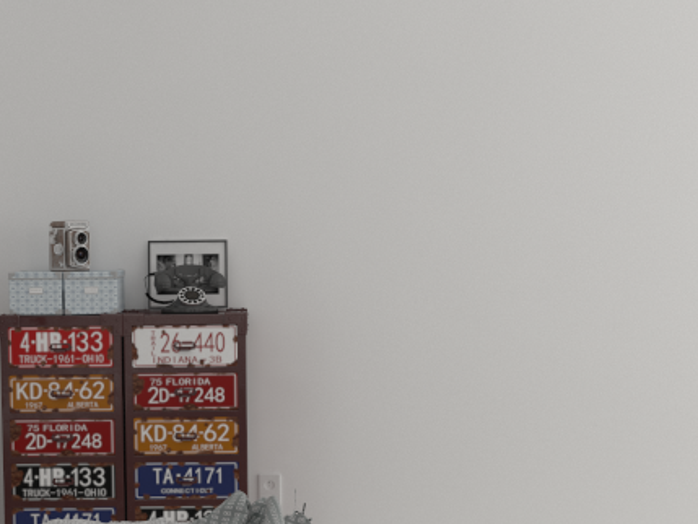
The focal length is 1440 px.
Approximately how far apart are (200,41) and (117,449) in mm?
1322

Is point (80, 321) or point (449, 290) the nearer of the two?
point (80, 321)

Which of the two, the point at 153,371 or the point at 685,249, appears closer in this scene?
the point at 153,371

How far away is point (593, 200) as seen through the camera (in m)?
4.70

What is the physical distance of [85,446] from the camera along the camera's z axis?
432 centimetres

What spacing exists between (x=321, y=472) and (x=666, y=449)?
1.11 m

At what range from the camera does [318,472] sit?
4.65 m

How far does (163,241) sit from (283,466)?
2.70 feet

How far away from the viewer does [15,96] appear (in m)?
4.58

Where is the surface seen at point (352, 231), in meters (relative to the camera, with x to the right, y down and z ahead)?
(0.01, -0.09, 4.65)

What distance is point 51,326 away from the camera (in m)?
4.31

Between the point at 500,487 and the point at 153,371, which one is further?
the point at 500,487

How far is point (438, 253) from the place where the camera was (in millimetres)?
4667

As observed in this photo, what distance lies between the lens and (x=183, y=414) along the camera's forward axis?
14.2 ft

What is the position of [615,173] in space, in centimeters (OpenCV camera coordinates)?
(84, -28, 470)

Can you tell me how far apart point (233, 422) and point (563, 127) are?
4.63ft

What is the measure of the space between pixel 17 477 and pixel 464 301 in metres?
1.52

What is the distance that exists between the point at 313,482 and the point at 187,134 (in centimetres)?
119

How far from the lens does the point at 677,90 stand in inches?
185

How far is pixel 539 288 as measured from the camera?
469 cm

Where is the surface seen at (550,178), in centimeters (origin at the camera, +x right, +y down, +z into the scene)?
(64, -26, 469)
